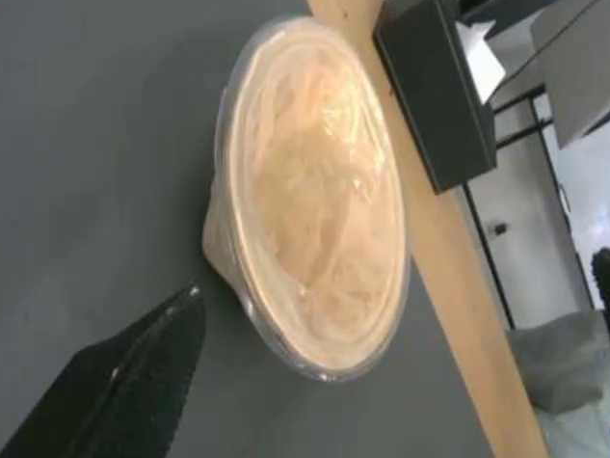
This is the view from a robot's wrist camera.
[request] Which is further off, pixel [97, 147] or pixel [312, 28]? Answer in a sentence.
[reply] That's pixel [312, 28].
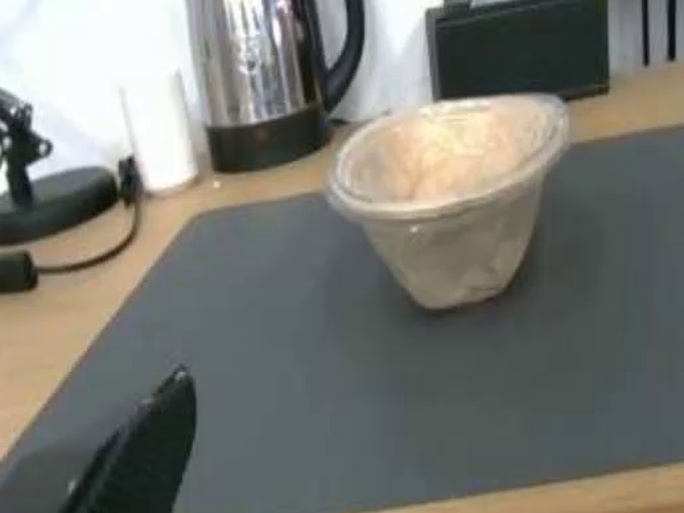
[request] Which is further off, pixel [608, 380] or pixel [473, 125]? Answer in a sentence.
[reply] That's pixel [473, 125].
